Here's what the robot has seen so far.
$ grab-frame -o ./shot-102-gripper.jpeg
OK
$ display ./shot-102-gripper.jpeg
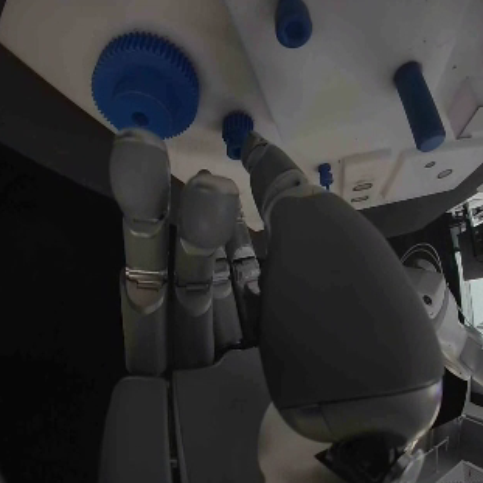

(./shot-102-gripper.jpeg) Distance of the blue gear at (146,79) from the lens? Its depth is about 8.5 cm.
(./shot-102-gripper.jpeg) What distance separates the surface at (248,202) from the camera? That's 26.4 cm.
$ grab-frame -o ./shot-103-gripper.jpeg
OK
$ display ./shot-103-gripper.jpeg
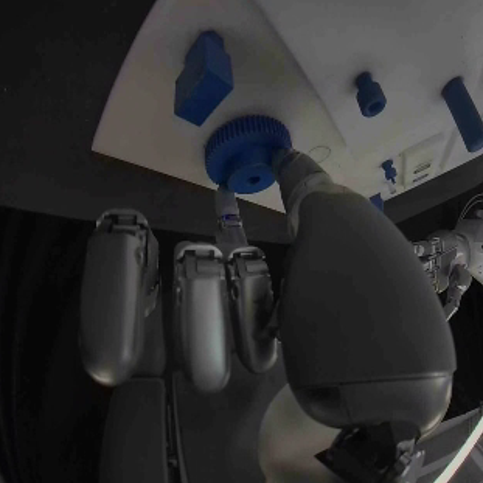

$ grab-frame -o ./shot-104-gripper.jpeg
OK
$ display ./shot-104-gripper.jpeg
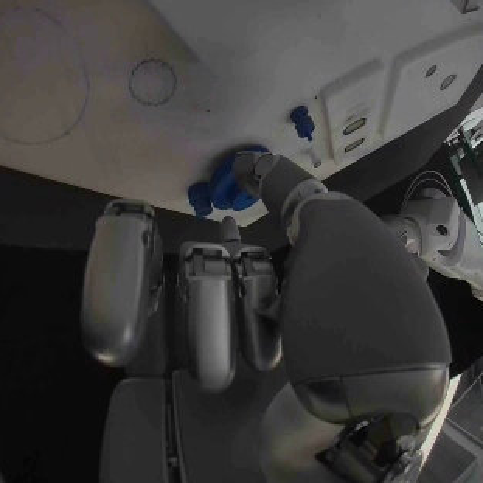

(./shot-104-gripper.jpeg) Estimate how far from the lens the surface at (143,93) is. 9.0 cm, roughly.
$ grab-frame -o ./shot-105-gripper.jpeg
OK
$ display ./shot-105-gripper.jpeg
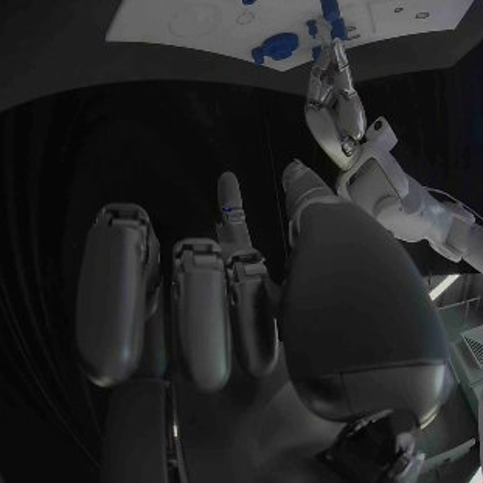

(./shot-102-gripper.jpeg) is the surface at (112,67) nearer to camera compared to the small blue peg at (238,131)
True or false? True
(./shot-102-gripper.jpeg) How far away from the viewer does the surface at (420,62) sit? It's about 6.5 cm away.
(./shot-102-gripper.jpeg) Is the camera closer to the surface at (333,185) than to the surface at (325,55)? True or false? False
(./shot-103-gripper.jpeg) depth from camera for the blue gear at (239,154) That's 12.2 cm.
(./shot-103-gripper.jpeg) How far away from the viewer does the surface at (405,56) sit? 6.2 cm or so.
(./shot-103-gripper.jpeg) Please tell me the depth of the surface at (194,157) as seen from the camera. 14.1 cm, roughly.
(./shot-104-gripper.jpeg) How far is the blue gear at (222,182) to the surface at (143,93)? Around 8.3 cm, point to point.
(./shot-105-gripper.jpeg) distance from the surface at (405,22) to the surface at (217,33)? About 29.1 cm apart.
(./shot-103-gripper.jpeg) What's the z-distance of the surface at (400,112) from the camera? 9.7 cm, roughly.
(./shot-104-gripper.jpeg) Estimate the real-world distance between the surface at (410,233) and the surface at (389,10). approx 26.2 cm
